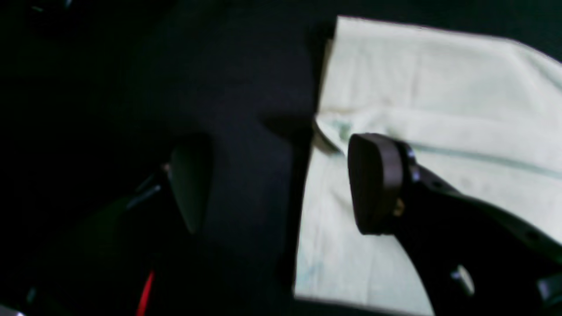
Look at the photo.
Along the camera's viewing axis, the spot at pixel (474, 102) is 0.20 m out.
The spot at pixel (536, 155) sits 0.19 m from the camera.
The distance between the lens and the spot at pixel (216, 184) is 0.22 m.
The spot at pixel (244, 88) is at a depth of 0.22 m.
